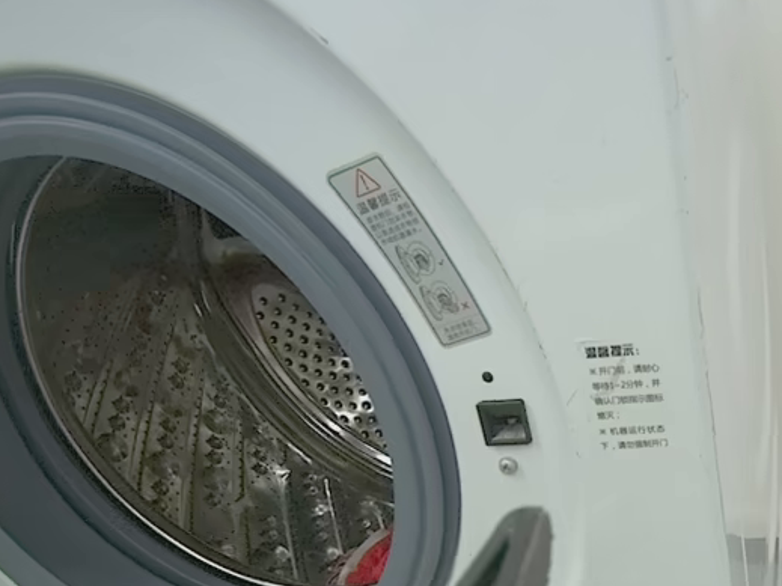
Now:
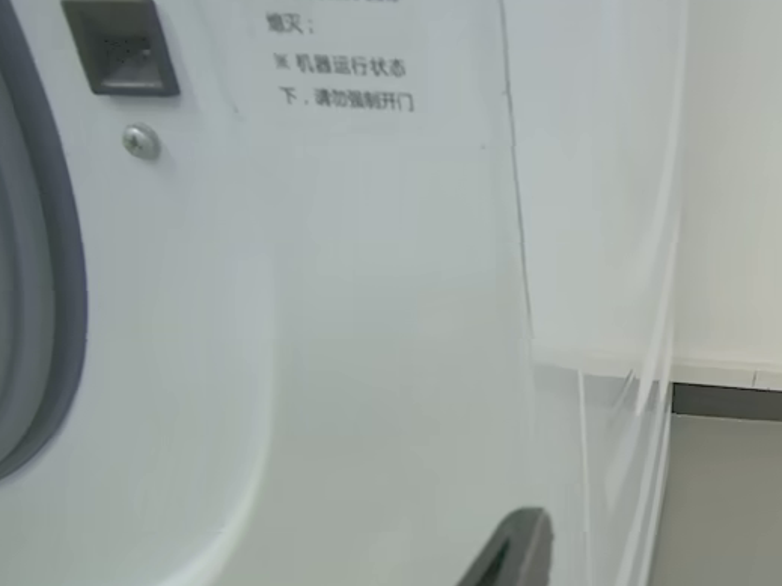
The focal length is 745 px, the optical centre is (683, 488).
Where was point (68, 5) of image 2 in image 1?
[478, 406]
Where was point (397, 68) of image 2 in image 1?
[660, 428]
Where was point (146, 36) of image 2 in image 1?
[517, 415]
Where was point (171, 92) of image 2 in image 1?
[528, 441]
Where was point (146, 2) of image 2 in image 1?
[520, 401]
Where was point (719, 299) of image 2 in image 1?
out of view
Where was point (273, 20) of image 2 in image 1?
[600, 414]
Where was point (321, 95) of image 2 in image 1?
[621, 444]
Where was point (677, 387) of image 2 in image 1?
out of view
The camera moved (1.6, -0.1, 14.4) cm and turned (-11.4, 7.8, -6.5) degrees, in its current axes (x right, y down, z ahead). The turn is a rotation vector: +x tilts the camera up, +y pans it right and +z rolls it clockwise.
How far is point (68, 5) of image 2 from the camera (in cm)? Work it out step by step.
Match in image 1: (478, 406)
Lens distortion: too large to triangulate
Depth ≈ 16.9 cm
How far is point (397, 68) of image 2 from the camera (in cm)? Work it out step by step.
Match in image 1: (660, 428)
Lens distortion: small
With the camera's turn undone = (660, 428) rotated by (11.4, -7.8, 6.5) degrees = (571, 264)
Shift in y = 264 − 68 = 196 px
Pixels from centre = 264 − 488 = -224 px
Depth = (focal length × move down − pixels from centre × move ahead) / shift = (745 × (-0.1) − (-224) × 14.4) / 196 = (-74.5 − (-3225.6)) / 196 = 3151.1 / 196 = 16.1 cm
